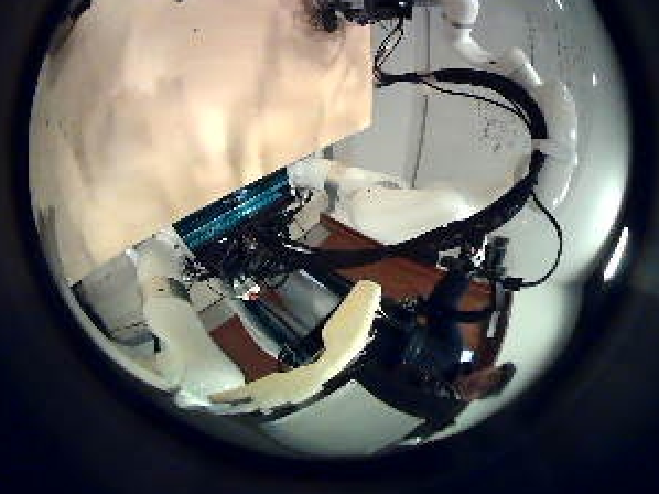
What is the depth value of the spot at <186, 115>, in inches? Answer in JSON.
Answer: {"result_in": 6.0}
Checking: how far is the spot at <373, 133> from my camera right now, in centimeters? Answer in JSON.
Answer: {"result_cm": 102.3}
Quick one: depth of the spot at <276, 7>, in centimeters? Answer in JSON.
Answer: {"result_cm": 7.2}
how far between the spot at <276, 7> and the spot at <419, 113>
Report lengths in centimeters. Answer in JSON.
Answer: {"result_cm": 101.6}
